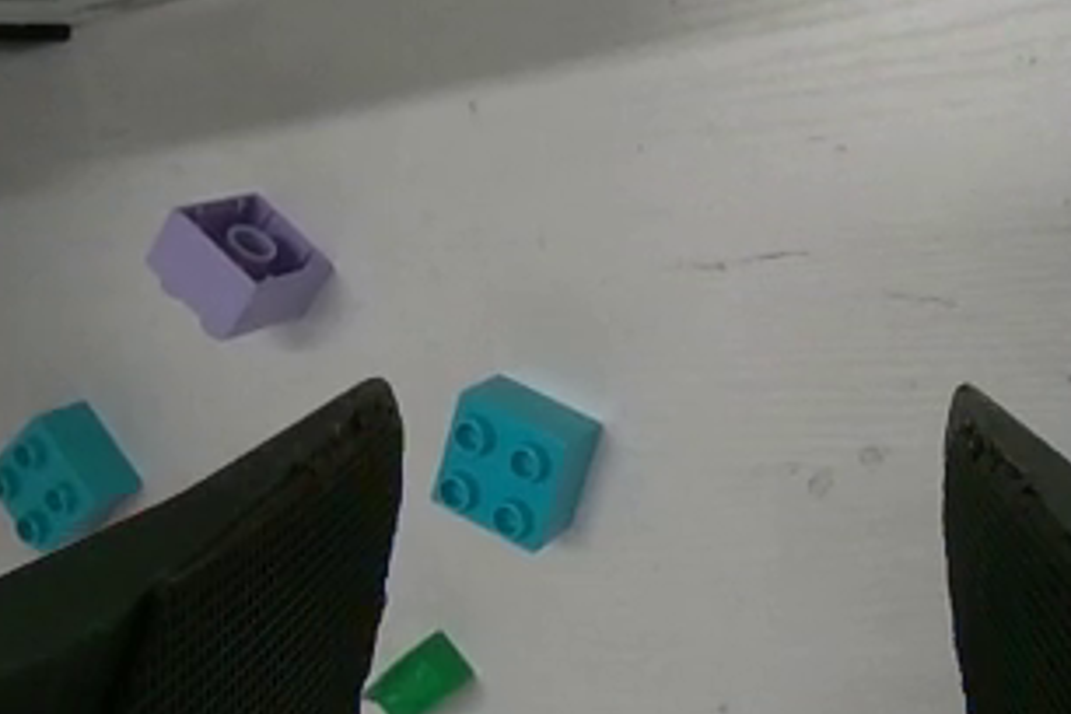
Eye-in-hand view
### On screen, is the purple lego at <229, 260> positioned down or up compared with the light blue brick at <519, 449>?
up

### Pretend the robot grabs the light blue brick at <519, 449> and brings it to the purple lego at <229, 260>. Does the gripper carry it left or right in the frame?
left

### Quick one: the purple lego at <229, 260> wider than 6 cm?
no

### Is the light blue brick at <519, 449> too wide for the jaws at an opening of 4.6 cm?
no

